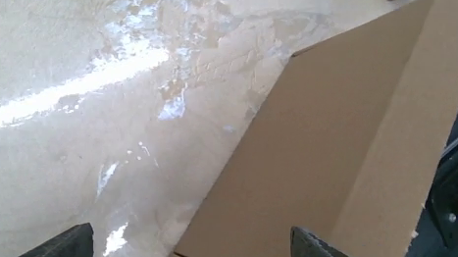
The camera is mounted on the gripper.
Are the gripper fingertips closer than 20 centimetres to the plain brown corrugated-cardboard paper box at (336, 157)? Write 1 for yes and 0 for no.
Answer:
1
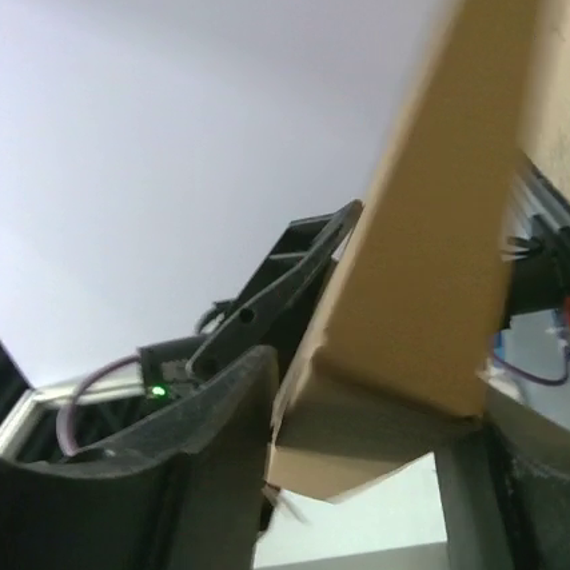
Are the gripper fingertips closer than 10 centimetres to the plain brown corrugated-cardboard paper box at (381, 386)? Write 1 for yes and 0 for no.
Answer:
1
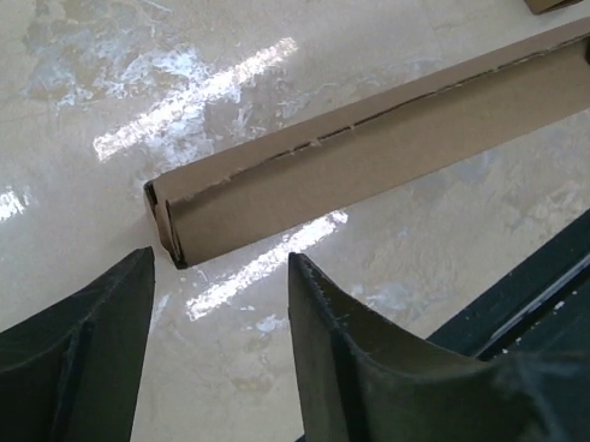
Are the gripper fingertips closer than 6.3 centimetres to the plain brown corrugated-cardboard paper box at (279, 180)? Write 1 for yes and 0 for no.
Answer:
1
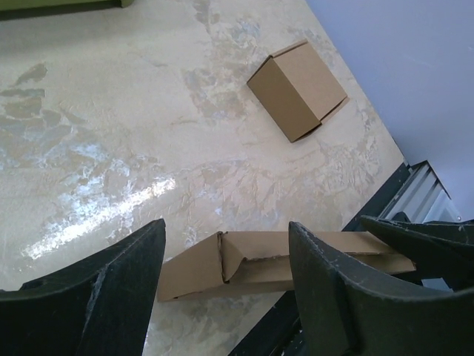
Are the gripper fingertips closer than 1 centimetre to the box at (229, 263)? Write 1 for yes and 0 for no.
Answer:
0
